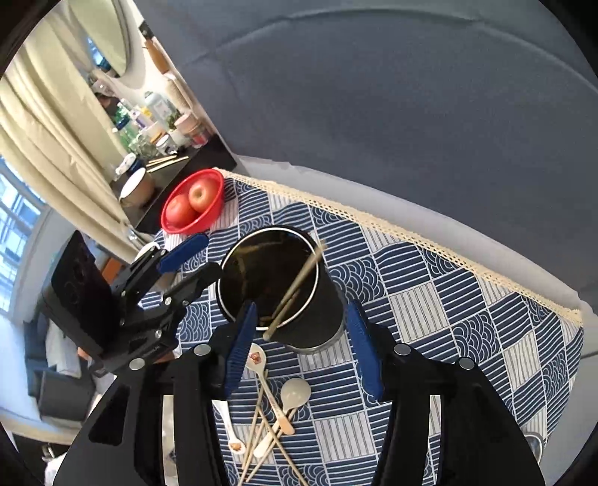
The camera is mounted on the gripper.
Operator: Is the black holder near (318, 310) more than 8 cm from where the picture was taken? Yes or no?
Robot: Yes.
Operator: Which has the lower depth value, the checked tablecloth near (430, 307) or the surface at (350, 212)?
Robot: The checked tablecloth near (430, 307).
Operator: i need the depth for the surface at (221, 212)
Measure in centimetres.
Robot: 49.1 cm.
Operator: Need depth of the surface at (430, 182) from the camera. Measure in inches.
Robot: 11.5 in.
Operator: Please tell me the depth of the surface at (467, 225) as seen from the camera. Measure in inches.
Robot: 12.2 in.
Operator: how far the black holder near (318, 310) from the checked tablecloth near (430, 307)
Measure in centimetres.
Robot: 19.4 cm.
